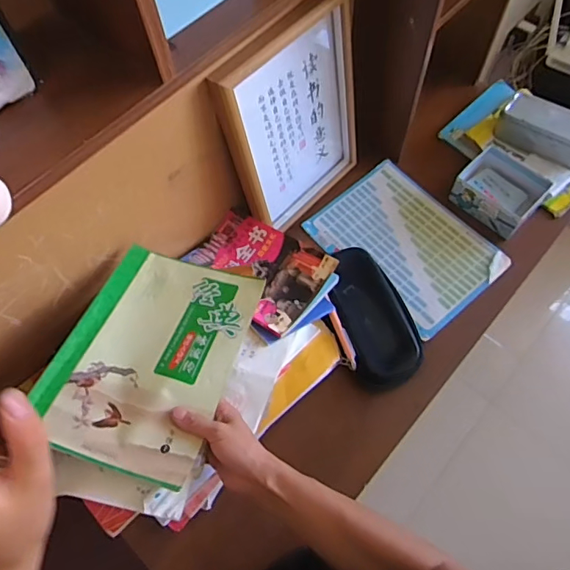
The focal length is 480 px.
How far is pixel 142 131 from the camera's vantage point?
0.529 metres

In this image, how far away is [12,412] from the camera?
10.23 inches

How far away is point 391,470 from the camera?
1.388m

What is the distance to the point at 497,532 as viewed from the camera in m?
1.289

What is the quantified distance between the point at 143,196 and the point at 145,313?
0.489 ft

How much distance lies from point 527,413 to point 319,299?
0.990 metres

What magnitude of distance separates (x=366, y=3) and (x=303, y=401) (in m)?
0.568

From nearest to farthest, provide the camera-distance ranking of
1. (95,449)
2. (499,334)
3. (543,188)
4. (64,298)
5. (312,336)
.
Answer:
(95,449) → (64,298) → (312,336) → (543,188) → (499,334)

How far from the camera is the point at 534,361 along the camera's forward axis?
1713 mm

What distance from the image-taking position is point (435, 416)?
1.414m

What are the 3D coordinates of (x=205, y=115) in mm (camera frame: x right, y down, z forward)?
(-99, -210, 591)

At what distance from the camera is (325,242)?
813 millimetres

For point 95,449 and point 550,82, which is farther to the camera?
point 550,82

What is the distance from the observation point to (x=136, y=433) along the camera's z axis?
0.500 meters

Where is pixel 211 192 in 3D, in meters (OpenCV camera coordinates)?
(-0.111, -0.139, 0.712)

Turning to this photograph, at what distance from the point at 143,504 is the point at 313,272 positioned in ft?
1.245

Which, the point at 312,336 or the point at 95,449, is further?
the point at 312,336

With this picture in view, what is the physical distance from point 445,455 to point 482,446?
0.357 feet

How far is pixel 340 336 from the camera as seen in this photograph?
706 millimetres

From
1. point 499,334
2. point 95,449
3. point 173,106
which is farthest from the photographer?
point 499,334

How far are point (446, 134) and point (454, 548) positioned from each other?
1.101 metres

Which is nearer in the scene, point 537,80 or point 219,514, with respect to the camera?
point 219,514

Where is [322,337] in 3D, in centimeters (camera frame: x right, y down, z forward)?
(5.4, 7.7, 69.8)
